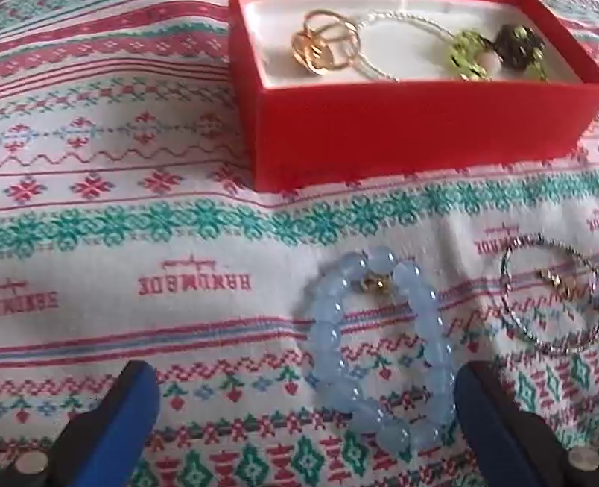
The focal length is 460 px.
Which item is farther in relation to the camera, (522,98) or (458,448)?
(522,98)

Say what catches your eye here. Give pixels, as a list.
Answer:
- blue bracelet [379, 346]

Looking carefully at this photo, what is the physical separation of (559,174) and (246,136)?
16.6cm

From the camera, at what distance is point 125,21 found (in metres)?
0.23

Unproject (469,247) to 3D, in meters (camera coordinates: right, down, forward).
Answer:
(0.074, 0.001, 0.189)

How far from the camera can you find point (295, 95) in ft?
0.50

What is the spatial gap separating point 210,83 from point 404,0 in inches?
4.44

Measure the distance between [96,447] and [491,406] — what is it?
3.23 inches

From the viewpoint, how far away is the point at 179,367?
0.15 meters

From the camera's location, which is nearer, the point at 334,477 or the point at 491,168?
the point at 334,477

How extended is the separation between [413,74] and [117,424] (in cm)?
18.2

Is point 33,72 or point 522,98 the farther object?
point 33,72

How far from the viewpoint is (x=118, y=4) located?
0.765 feet

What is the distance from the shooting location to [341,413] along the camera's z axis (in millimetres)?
147

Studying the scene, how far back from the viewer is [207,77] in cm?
22.6

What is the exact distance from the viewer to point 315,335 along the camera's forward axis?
6.32 inches

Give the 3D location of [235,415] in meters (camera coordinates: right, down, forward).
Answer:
(-0.021, 0.055, 0.140)

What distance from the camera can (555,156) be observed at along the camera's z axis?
0.734ft
